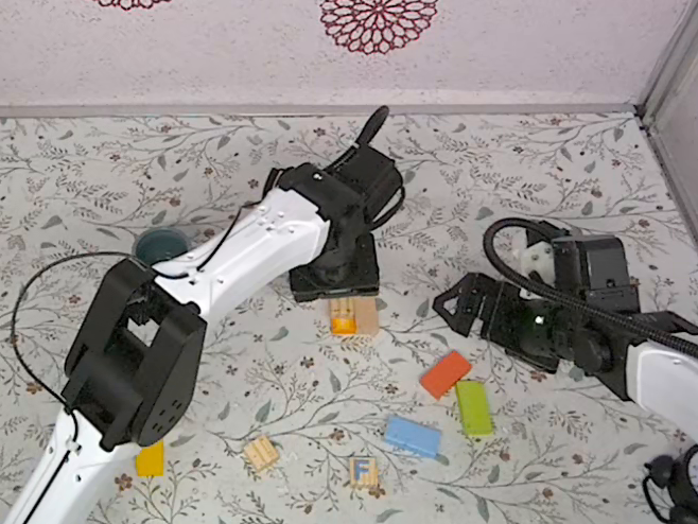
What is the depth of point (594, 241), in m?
0.715
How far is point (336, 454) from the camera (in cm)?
89.5
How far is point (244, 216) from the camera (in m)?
0.704
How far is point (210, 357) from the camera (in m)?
0.971
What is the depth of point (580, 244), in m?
0.723
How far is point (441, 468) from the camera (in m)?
0.887
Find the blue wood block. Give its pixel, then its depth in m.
(401, 433), 0.902 m
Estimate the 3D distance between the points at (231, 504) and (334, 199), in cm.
37.2
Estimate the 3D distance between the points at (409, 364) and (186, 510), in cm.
31.8
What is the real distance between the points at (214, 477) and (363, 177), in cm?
37.4
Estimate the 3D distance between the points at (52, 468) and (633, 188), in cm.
91.3
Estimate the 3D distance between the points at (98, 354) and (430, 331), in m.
0.515
